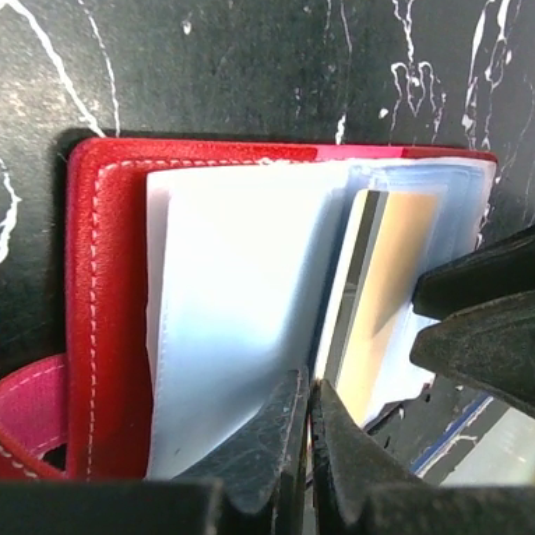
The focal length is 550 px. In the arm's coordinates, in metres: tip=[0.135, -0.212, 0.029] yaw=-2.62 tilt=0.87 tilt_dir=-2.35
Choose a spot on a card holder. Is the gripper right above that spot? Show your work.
Card holder: pixel (81, 398)
Spot straight below the gripper: (285, 370)
Offset right in the picture: about -0.052 m
Offset up in the picture: about 0.026 m (as if seen from straight overhead; perspective puts the point's pixel below the landing spot)
Picture right, in the arm's axes = (cos(yaw), sin(yaw)) = (cos(-2.62), sin(-2.62)) = (-0.867, -0.498)
Picture up, in the arm's axes = (-sin(yaw), cos(yaw)) = (0.498, -0.867)
Move = offset right * picture right + offset up * picture up = -0.052 * (-0.867, -0.498) + 0.026 * (0.498, -0.867) = (0.058, 0.003) m
Target = tip + move = (0.135, -0.212) + (0.058, 0.003) = (0.193, -0.209) m
Distance to move = sqrt(0.058^2 + 0.003^2) = 0.058 m
Lined up (within 0.02 m)? 0.058 >= 0.02, so no
